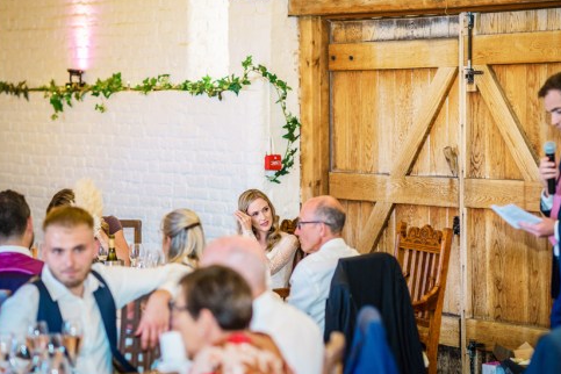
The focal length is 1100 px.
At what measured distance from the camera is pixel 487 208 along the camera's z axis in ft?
20.9

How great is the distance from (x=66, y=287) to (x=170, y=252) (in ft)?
2.66

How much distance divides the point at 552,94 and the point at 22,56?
5486 millimetres

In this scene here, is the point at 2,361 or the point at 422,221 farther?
the point at 422,221

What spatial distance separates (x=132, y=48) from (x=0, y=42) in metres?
1.72

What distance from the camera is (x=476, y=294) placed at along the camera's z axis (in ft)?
21.2

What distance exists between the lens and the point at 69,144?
8.59 meters

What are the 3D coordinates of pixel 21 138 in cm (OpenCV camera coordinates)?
(-211, -39, 897)

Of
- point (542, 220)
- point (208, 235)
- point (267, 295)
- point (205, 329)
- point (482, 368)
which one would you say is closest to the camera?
point (205, 329)

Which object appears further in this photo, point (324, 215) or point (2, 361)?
point (324, 215)

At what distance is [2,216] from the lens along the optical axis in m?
4.62

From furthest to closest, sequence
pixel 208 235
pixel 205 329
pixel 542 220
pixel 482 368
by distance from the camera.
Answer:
pixel 208 235 > pixel 482 368 > pixel 542 220 > pixel 205 329

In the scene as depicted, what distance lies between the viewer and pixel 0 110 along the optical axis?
9.11 meters

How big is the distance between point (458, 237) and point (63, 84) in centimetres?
376

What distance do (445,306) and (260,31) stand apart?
2112 millimetres

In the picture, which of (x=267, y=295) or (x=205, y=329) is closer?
(x=205, y=329)

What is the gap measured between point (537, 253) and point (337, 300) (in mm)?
1985

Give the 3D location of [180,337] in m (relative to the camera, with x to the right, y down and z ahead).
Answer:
(-0.30, 0.46, 3.37)

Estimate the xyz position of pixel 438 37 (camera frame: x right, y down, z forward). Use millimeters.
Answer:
(938, -886, 6531)

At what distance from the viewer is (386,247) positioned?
692cm

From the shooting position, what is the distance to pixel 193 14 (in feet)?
25.8

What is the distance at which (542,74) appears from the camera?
20.0 feet

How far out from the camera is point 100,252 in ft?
21.3
